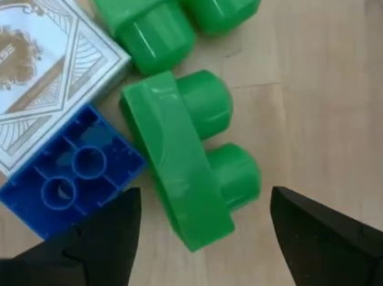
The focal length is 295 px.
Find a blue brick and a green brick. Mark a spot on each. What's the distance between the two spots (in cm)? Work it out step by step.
Blue brick: pixel (70, 176), depth ≈ 10.4 cm
Green brick: pixel (189, 169), depth ≈ 10.1 cm
Gap in the image plane ≈ 4.2 cm
Depth gap = 10.4 − 10.1 = 0.3 cm
Straight-line distance = √(gap in the image plane² + depth gap²) = √(4.2² + 0.3²) = 4.2 cm
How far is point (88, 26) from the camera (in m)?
0.110
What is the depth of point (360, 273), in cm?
6.1
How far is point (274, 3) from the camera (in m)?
0.135
